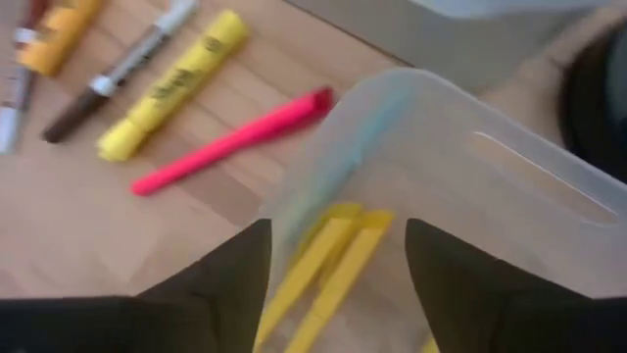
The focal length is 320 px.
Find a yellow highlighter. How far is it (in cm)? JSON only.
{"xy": [172, 86], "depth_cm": 19.7}
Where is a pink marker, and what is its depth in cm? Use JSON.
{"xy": [235, 140], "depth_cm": 19.4}
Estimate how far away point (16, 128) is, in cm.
22.2
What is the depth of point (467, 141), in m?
0.185
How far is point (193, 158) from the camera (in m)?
0.196
